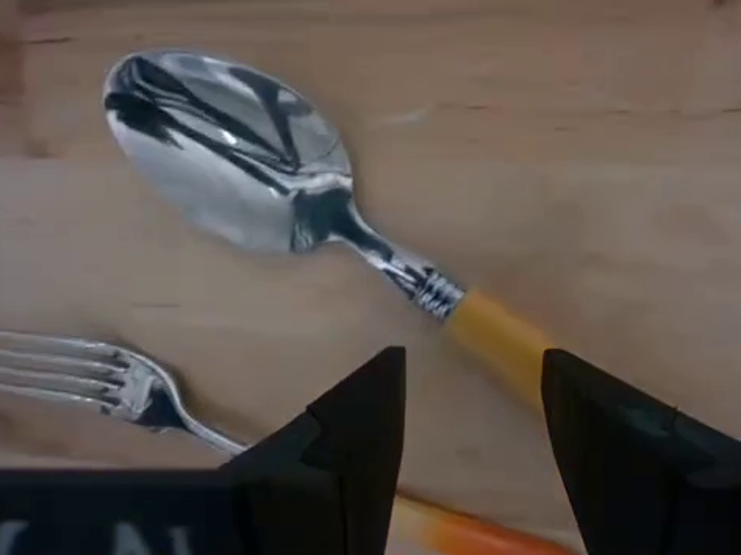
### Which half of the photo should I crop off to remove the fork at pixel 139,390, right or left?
left

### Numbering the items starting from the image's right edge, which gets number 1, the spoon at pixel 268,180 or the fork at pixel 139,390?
the spoon

